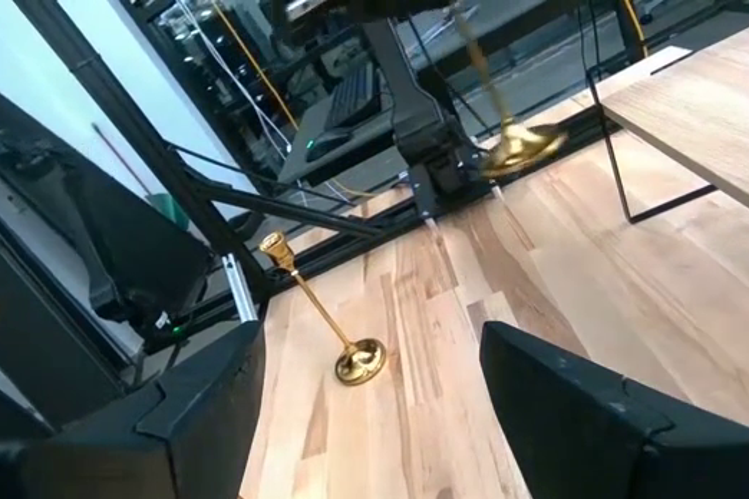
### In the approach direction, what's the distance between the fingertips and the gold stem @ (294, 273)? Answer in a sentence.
The gripper's remaining advance to be level with the gold stem @ (294, 273) is 35 centimetres.

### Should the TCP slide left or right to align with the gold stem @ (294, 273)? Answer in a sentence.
Compared with the jaws, the gold stem @ (294, 273) is off to the left.

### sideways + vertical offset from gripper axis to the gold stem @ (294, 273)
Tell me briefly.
You'd move 6 centimetres to the left and 13 centimetres down.

